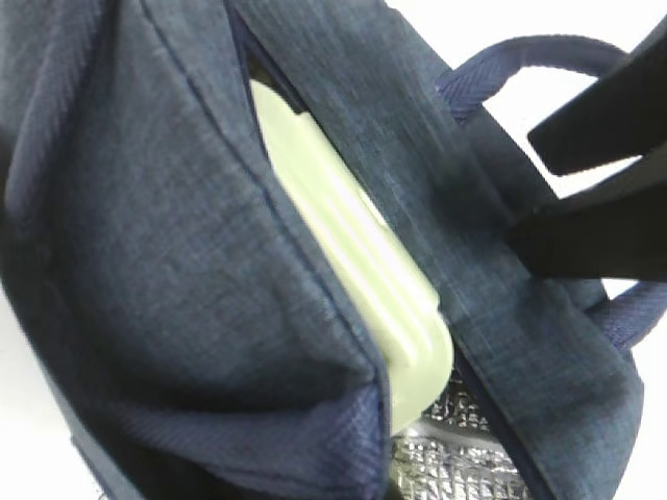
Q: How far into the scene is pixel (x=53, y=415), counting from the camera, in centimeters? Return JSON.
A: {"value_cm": 25.5}
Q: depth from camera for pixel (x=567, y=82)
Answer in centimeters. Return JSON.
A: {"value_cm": 45.4}
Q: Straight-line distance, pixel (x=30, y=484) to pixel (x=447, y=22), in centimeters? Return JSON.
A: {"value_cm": 41.6}
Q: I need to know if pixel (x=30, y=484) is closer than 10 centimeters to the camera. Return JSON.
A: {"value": false}
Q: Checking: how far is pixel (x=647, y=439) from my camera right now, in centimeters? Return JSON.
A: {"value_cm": 37.9}
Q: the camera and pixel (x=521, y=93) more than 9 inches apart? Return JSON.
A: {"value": true}
